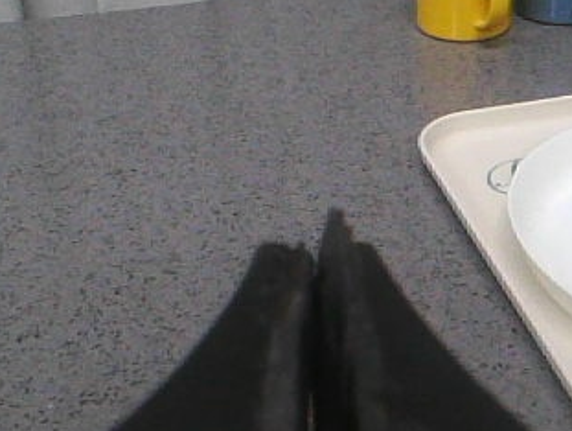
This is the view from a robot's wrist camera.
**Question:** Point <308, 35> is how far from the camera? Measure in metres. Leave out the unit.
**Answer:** 0.655

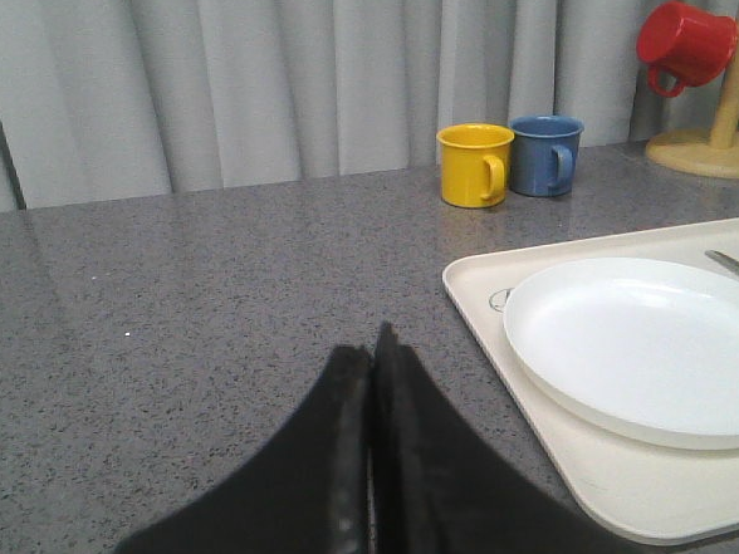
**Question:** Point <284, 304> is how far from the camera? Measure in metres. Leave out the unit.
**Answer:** 0.487

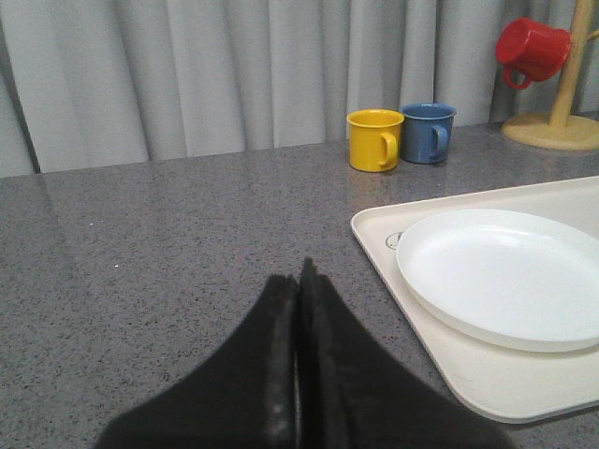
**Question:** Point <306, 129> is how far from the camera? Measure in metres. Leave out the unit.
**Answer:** 0.745

